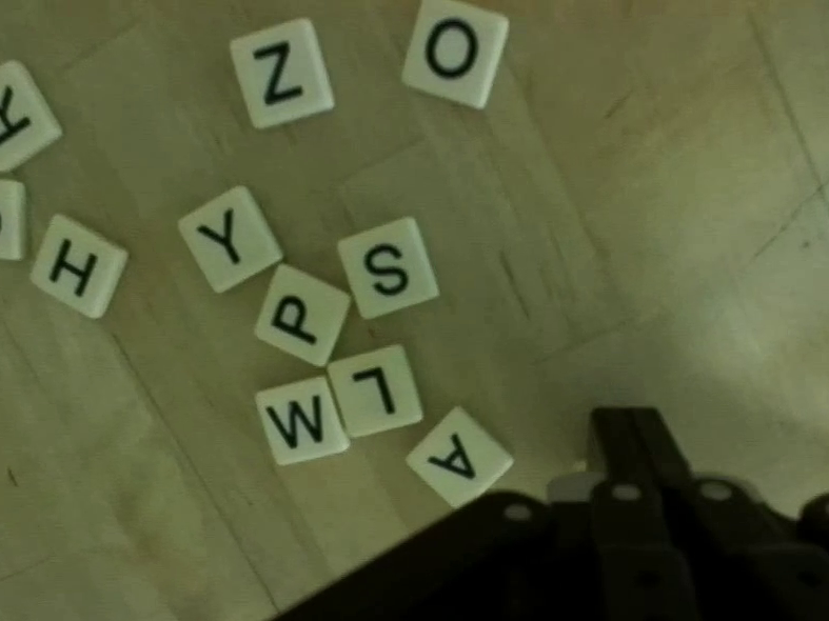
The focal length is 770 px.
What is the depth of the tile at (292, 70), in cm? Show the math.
Actual span ~ 1.9 cm
Endpoints: (241, 86), (323, 61)
Span in the image = sqrt((323 - 241)**2 + (86 - 61)**2) = 86 px
Depth = focal length * actual span / span in the image = 770 * 1.9 / 86 = 17.0 cm
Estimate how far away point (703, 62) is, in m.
0.16
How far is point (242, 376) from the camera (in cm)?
18.8
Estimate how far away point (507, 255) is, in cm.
17.2
